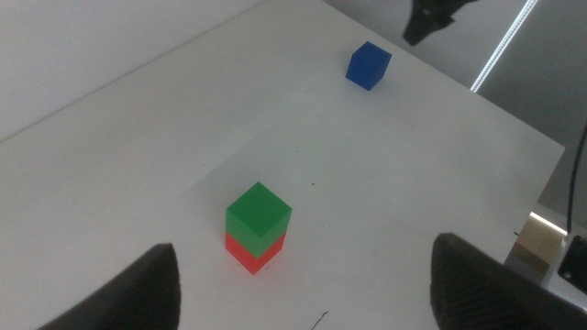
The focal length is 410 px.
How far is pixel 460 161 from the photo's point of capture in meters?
0.664

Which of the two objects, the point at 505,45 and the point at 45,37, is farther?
the point at 505,45

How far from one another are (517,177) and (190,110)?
535 mm

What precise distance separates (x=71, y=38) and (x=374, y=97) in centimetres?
48.1

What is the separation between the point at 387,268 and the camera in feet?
1.747

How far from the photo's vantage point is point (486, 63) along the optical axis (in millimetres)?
816

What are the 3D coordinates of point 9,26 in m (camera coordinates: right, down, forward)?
(-0.320, -0.158, 0.470)

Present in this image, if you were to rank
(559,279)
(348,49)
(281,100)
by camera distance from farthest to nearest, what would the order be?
1. (348,49)
2. (281,100)
3. (559,279)

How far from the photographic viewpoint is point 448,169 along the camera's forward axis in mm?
651

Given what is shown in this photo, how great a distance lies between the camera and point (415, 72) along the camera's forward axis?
2.649 ft

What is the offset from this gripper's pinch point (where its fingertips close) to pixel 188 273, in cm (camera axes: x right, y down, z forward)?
(-12.9, 9.9, 38.1)

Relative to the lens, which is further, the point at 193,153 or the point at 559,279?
the point at 193,153

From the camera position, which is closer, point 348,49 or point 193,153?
point 193,153

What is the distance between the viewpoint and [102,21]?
1.836 feet

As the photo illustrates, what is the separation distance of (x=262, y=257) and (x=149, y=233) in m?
0.161

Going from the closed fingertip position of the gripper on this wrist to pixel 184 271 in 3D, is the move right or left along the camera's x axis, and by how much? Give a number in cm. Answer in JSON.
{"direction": "left", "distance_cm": 13.4}

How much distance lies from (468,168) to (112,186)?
53.1cm

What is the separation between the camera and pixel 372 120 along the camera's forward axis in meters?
0.707

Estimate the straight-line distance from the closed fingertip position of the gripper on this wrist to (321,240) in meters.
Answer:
0.437

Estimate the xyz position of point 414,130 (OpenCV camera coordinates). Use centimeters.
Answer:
(20.4, -5.8, 69.9)

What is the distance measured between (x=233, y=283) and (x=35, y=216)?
263 millimetres

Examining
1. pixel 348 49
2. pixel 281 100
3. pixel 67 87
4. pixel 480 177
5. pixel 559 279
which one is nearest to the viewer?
pixel 559 279

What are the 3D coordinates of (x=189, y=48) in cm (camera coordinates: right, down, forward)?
(-19.0, -21.6, 76.5)

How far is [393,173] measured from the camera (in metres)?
0.634

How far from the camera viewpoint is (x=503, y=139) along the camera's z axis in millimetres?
709

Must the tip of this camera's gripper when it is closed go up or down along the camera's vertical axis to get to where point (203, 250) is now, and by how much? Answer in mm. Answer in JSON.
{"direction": "down", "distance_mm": 76}

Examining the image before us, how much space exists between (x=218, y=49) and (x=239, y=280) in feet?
1.537
